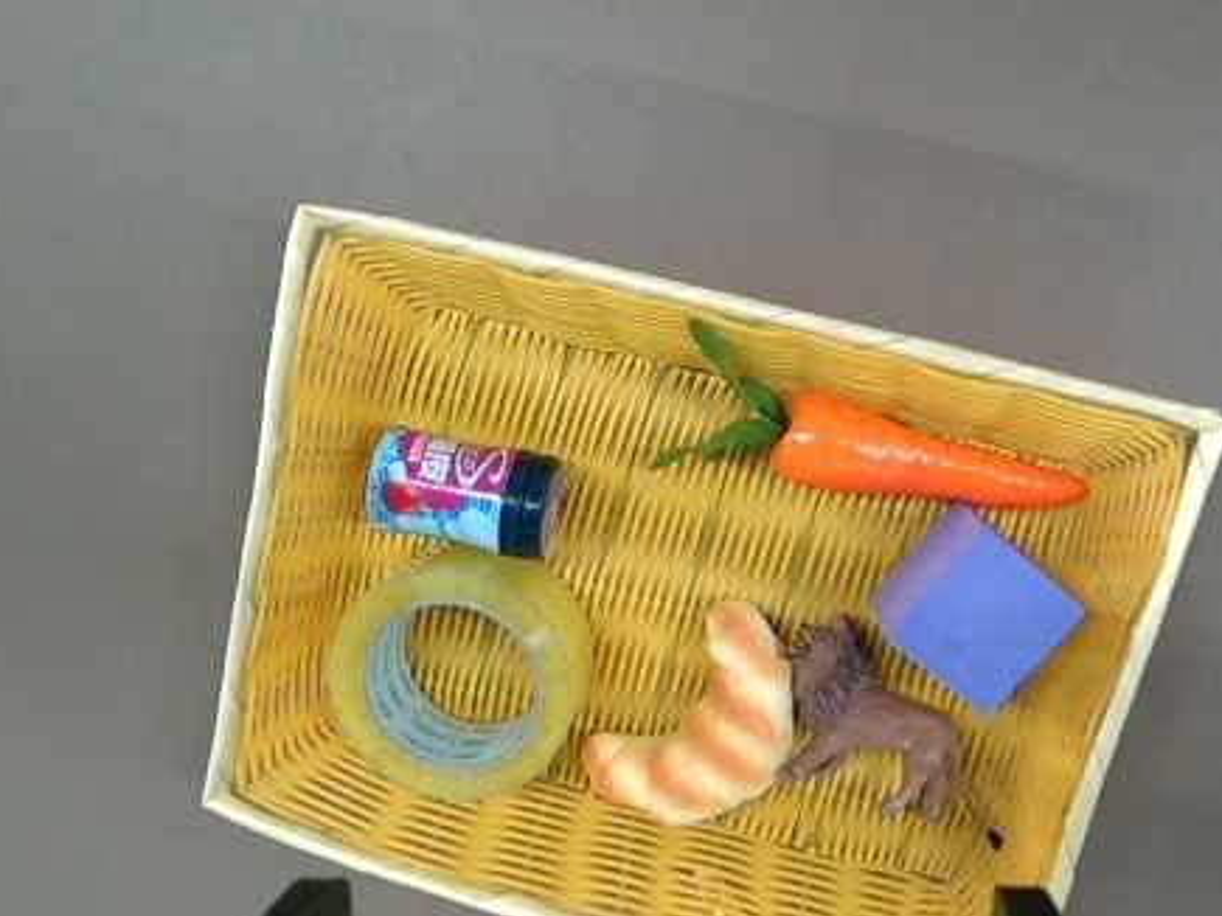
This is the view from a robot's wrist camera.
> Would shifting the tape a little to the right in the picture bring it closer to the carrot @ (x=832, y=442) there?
yes
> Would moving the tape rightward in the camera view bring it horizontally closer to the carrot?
yes
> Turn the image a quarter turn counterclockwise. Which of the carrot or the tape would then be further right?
the tape
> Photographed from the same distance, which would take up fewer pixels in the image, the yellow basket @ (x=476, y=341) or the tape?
the tape
